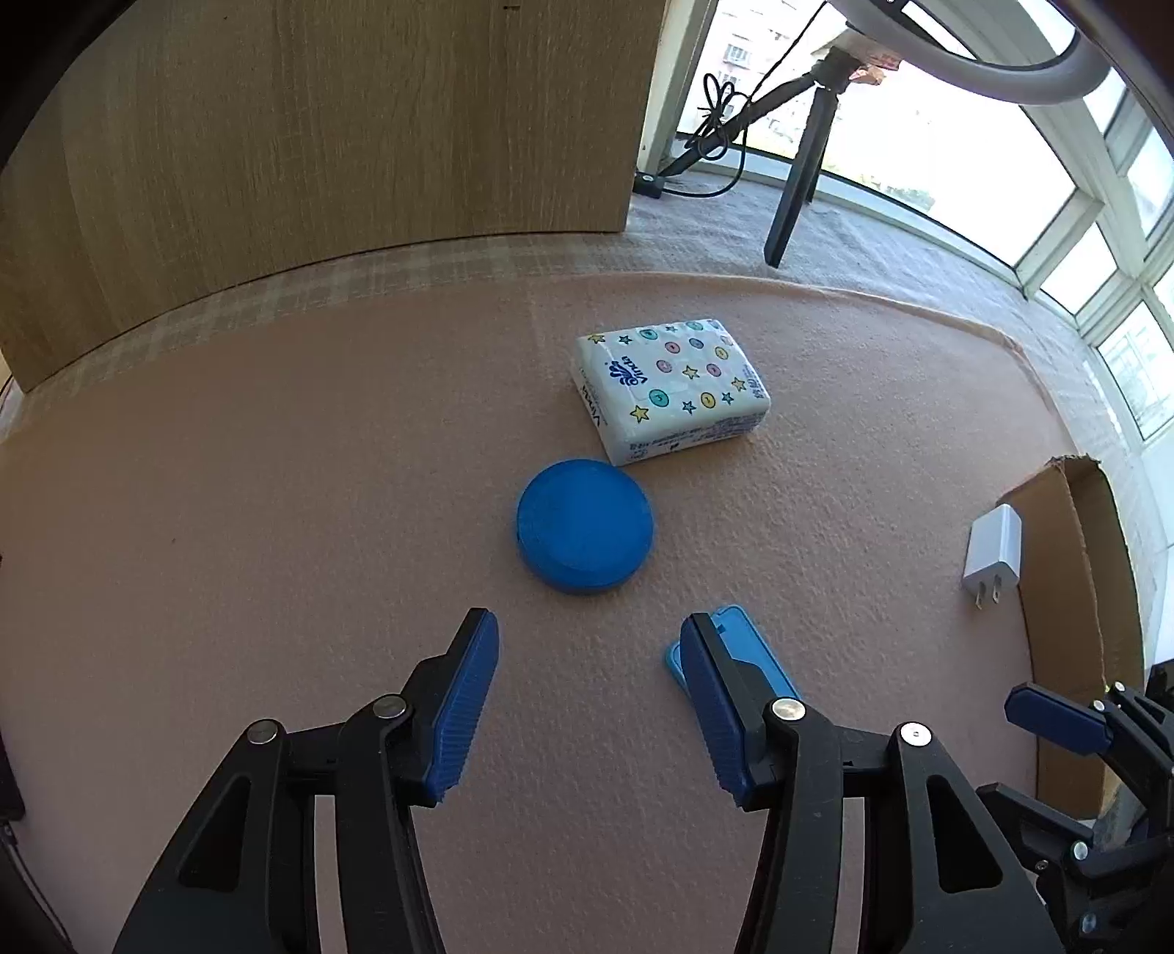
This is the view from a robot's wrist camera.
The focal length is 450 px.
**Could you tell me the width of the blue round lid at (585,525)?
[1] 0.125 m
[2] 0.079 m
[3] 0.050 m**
3

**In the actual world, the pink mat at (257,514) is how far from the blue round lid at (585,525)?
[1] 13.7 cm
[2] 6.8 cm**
1

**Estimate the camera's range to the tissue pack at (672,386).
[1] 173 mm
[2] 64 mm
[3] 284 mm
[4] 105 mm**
1

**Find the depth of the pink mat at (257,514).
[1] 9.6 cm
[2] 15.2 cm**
2

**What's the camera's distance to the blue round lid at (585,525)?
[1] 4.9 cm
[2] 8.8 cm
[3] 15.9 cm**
3

